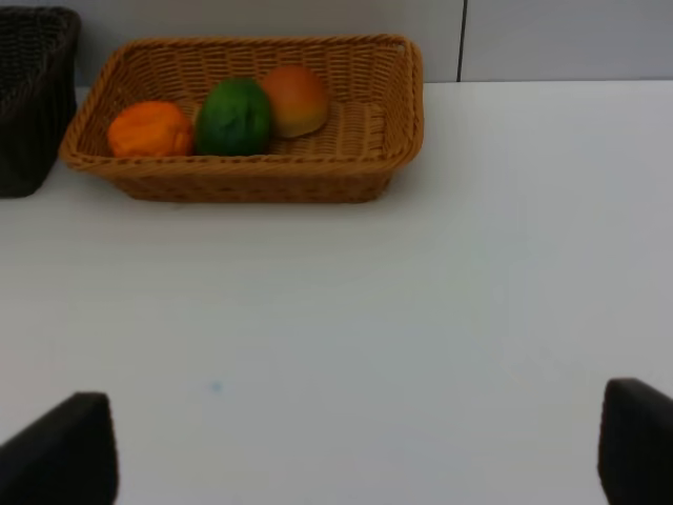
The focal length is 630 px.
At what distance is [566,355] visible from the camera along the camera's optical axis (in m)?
0.427

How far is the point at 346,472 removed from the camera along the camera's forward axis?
38.2cm

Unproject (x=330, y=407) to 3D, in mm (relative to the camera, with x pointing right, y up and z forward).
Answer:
(-3, -97, 412)

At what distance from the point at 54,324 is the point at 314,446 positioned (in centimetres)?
22.2

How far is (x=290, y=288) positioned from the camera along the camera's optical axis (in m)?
0.483

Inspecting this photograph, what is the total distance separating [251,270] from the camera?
498mm

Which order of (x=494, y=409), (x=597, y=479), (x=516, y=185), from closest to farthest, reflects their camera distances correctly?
(x=597, y=479), (x=494, y=409), (x=516, y=185)

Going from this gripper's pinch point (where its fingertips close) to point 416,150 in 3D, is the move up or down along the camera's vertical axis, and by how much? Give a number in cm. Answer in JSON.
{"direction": "up", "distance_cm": 11.2}

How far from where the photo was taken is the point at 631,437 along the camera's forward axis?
0.108m

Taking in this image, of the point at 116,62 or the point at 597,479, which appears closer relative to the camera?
the point at 597,479

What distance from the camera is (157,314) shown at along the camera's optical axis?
475mm

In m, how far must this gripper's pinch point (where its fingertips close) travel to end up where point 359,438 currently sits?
0.289

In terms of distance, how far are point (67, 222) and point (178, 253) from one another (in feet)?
0.363

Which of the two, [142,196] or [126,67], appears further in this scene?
[126,67]

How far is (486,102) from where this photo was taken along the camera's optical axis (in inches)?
24.71

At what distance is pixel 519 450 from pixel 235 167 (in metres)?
0.281

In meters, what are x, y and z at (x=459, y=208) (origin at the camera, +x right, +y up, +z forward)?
(0.104, 0.041, 0.530)

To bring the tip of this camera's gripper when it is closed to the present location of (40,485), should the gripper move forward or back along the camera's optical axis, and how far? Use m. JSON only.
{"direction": "back", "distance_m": 0.028}

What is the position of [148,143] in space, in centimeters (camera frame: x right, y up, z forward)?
(-14.9, 9.2, 51.1)

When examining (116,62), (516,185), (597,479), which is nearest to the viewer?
(597,479)

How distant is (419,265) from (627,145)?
0.234 metres

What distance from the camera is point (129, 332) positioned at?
465 millimetres

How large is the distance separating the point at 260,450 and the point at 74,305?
196mm

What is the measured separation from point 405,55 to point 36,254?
1.203 feet

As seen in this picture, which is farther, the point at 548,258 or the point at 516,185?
the point at 516,185

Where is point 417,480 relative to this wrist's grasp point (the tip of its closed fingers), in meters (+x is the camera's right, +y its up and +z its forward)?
(0.044, -0.101, 0.257)

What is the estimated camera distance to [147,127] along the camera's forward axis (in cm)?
51.6
